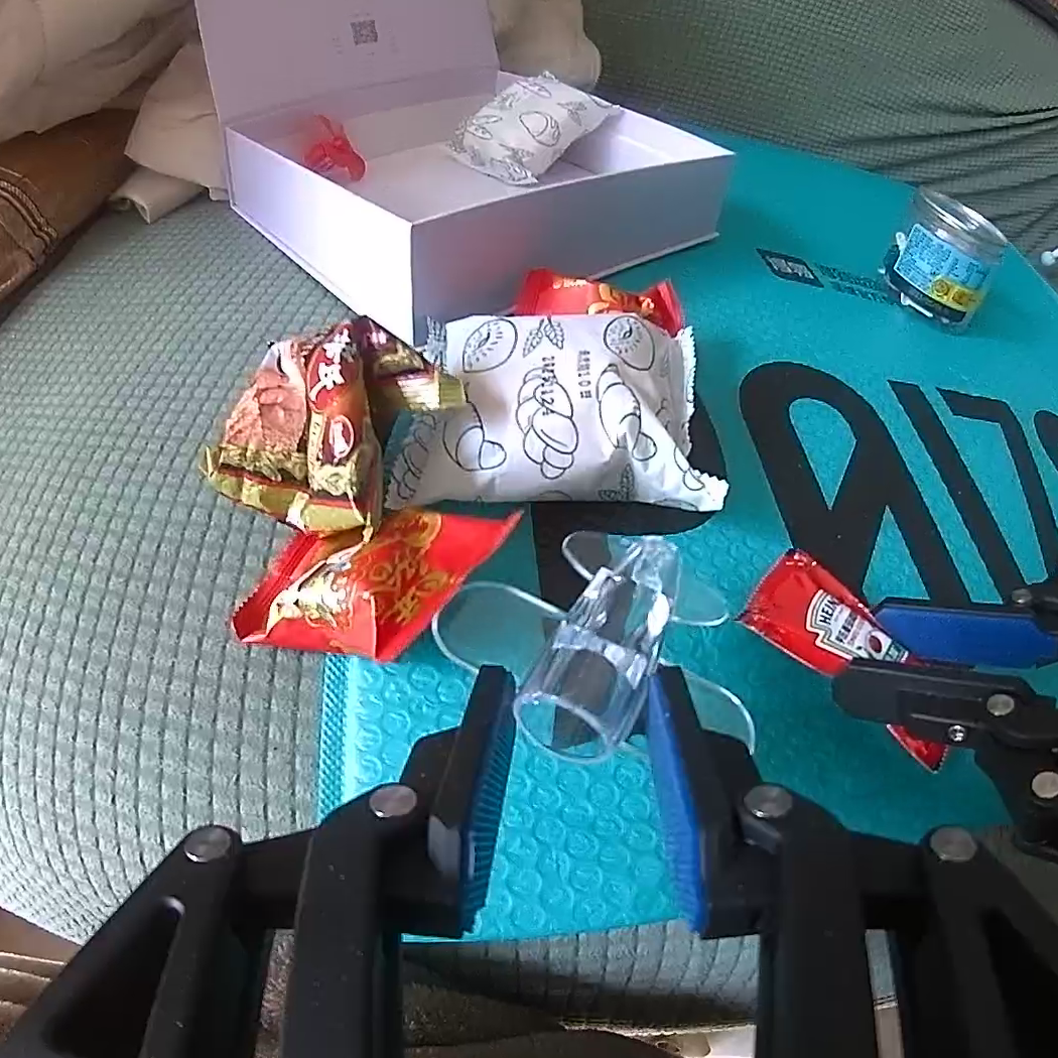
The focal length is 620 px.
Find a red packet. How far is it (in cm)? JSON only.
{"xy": [547, 296], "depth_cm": 24.3}
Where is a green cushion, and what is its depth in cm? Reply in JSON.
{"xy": [743, 5], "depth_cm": 45.1}
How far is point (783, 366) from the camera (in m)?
0.28
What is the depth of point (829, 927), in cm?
5.3
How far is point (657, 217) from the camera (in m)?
0.30
